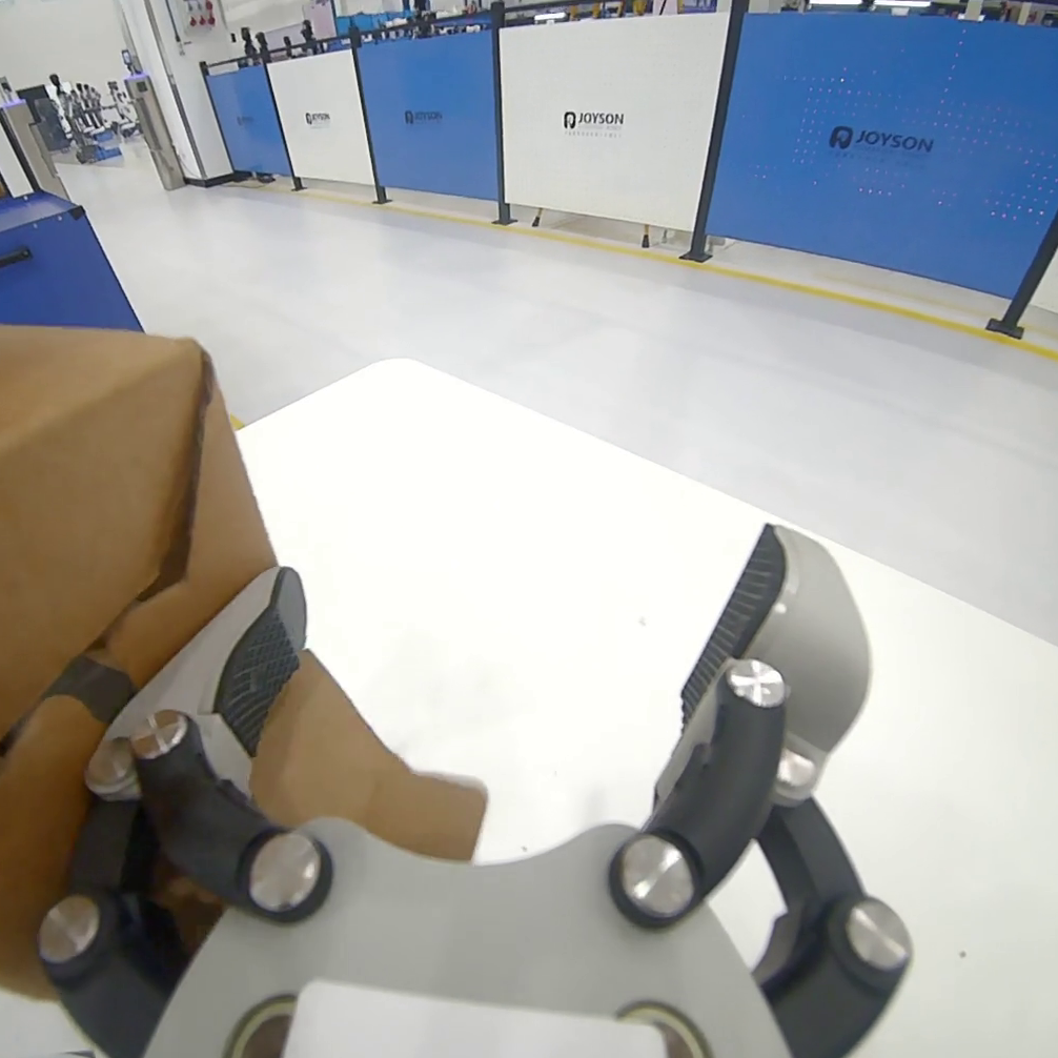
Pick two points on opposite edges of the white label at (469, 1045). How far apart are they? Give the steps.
Actual size ≈ 3.5 cm
Edge pixels: (286, 1045), (664, 1045)
Size in the image = 664 - 286 = 378 px
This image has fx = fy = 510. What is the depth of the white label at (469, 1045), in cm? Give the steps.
Depth = focal length * actual size / size in the image = 510 * 3.5 / 378 = 4.7 cm
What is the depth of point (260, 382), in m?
2.22
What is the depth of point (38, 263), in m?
0.99
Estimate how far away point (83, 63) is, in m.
4.18
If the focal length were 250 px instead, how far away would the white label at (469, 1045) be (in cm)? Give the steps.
Depth = focal length * actual size / size in the image = 250 * 3.5 / 378 = 2.3 cm
